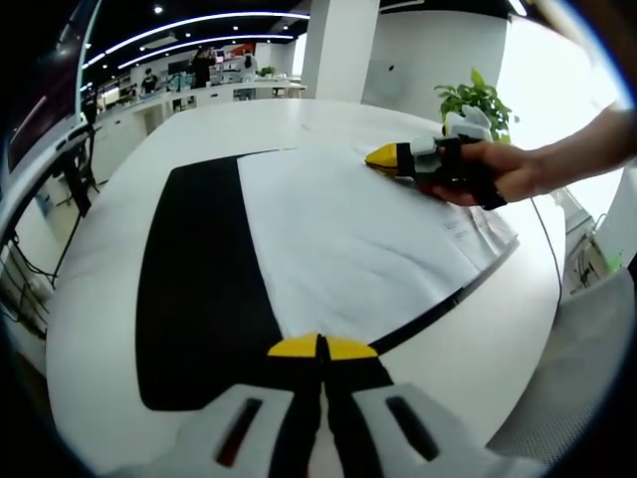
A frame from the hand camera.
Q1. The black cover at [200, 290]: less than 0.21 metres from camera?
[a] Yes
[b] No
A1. a

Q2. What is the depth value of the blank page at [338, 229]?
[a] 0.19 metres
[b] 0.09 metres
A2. a

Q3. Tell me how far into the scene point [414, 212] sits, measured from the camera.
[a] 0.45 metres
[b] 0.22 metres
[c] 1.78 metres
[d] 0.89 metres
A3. b

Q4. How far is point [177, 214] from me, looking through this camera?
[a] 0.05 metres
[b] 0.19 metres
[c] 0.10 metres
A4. b

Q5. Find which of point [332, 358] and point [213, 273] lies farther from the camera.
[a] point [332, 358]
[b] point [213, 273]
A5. b

